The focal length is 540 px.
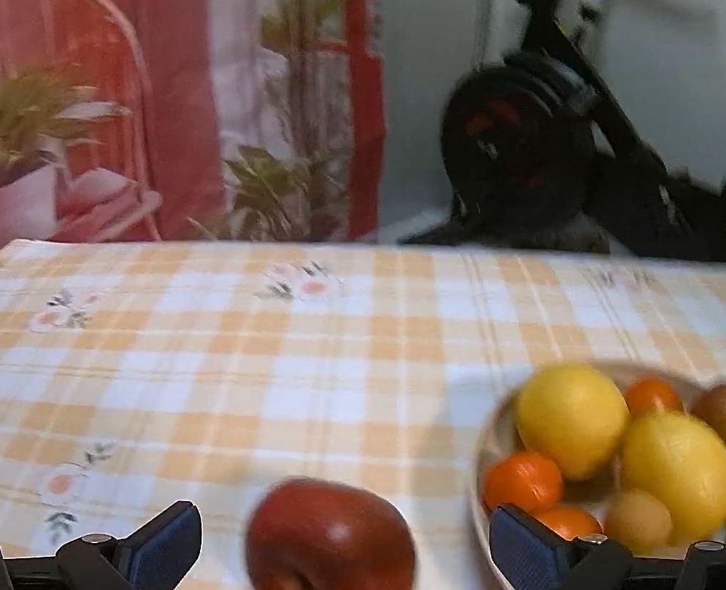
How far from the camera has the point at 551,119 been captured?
116.9 centimetres

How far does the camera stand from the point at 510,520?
0.119 m

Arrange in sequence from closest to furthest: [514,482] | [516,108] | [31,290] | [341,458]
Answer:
[514,482] < [341,458] < [31,290] < [516,108]

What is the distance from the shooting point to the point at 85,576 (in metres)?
0.071

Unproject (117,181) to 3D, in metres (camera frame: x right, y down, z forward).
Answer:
(-0.309, -0.154, 0.631)

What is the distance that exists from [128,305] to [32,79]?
0.328m

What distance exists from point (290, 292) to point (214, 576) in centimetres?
23.0

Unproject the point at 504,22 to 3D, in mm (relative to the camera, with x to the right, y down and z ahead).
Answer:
(428, -845, 1459)

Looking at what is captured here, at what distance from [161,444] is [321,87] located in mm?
731

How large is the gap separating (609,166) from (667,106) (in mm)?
298

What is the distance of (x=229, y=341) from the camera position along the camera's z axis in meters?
0.349

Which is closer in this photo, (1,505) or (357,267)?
(1,505)

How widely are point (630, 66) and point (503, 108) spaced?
1.289 ft

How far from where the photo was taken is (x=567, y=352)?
346 millimetres

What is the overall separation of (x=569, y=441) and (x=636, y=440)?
31 millimetres

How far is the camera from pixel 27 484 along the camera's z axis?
0.239 m

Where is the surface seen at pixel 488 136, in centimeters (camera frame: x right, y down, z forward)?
(32.5, -42.0, 134.7)

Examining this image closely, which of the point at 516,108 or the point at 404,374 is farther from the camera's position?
the point at 516,108

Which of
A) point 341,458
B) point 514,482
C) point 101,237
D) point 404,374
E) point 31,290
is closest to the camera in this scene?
point 514,482

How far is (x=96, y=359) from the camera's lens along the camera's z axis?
1.085 ft

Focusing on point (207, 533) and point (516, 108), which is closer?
point (207, 533)

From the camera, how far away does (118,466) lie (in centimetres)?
25.6

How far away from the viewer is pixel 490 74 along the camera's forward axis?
1267 mm
